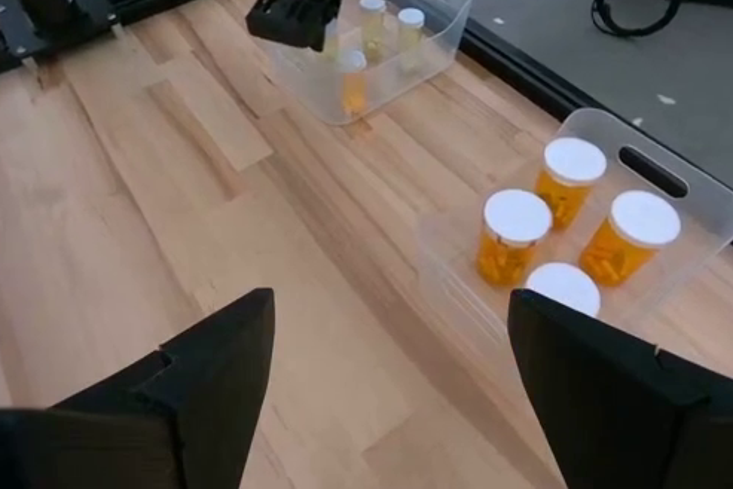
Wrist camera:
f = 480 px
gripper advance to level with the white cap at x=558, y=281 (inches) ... 7.0
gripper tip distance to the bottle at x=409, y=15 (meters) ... 0.448
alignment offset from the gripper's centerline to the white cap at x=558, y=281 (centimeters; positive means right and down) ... +11.9, +8.4
